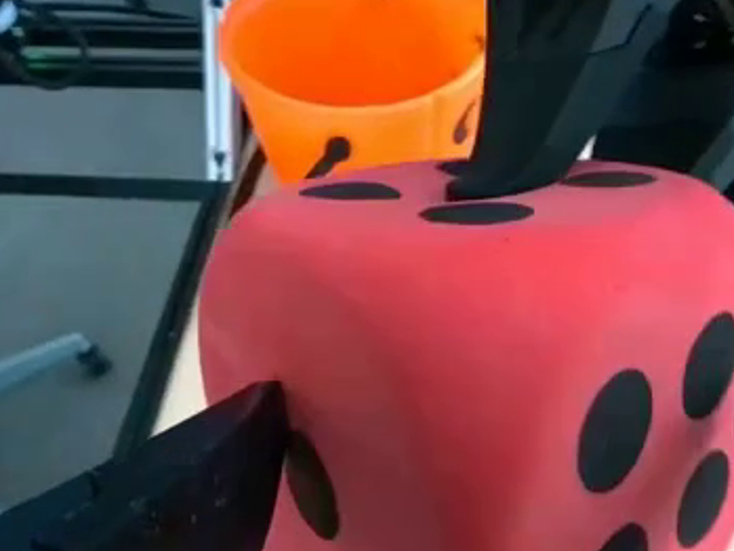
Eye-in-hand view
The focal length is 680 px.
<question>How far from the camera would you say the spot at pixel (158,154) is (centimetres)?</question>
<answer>about 168.1 cm</answer>
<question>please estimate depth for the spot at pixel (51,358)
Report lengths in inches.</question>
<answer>about 50.0 in</answer>
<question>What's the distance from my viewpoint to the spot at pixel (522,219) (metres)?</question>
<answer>about 0.091 m</answer>
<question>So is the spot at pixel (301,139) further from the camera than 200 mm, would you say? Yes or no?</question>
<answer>yes</answer>
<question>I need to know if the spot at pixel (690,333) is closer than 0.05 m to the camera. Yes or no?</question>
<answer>no</answer>
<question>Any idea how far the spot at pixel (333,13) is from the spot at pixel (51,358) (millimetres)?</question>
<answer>about 1001 mm</answer>
